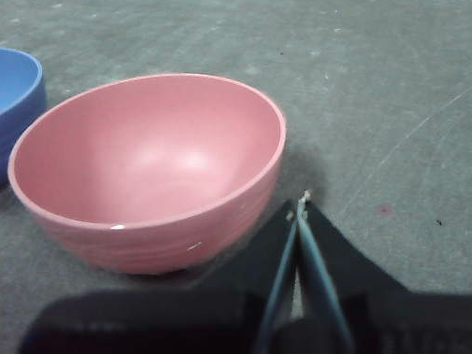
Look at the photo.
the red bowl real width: 13.7 cm.
